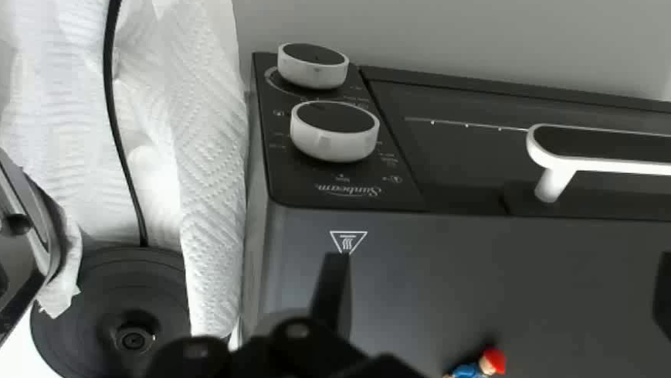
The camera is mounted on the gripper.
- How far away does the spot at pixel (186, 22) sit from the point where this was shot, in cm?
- 34.7 cm
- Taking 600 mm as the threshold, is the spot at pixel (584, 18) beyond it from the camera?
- no
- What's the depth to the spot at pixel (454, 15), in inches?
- 16.8 in
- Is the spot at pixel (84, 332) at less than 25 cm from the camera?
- no
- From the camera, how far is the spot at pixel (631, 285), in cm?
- 29.5 cm
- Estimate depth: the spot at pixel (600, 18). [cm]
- 44.5 cm
